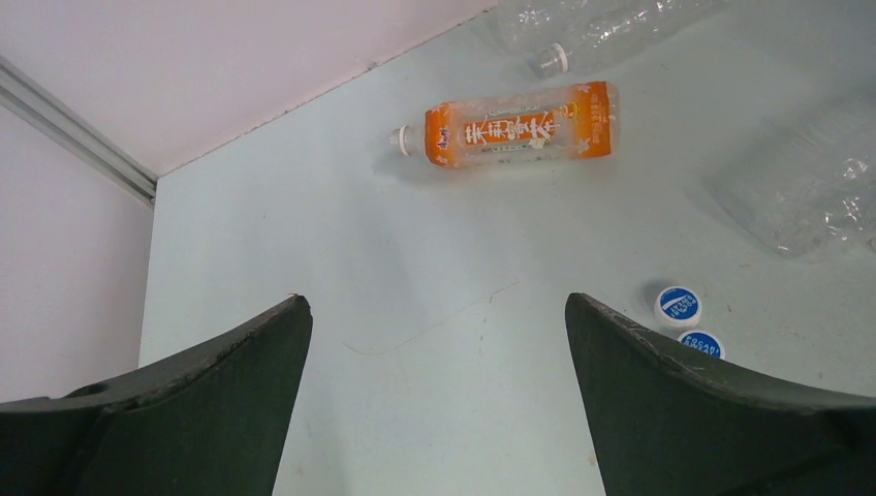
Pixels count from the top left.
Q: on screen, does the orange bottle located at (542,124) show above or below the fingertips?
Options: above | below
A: above
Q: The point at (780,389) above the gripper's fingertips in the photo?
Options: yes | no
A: no
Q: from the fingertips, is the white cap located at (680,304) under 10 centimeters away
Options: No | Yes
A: No
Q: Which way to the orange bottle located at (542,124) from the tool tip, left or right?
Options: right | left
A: right
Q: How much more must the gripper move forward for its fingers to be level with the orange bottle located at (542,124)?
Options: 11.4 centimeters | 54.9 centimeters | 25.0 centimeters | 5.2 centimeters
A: 25.0 centimeters
